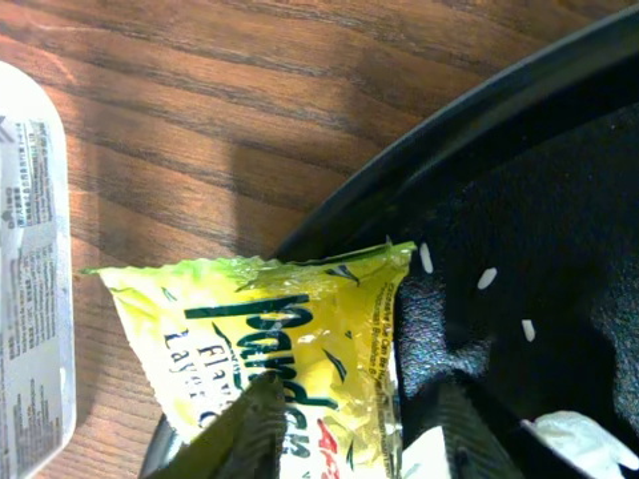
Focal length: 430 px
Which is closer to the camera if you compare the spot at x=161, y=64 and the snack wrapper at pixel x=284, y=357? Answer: the snack wrapper at pixel x=284, y=357
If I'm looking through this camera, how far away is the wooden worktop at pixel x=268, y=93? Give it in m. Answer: about 0.105 m
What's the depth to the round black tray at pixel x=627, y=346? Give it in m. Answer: about 0.093 m
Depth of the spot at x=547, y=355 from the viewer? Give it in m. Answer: about 0.098 m
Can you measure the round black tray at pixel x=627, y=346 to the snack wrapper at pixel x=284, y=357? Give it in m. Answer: about 0.078 m
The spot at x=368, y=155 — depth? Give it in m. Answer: about 0.102 m
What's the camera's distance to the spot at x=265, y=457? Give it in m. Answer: about 0.079 m
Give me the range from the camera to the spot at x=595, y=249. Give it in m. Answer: about 0.090 m
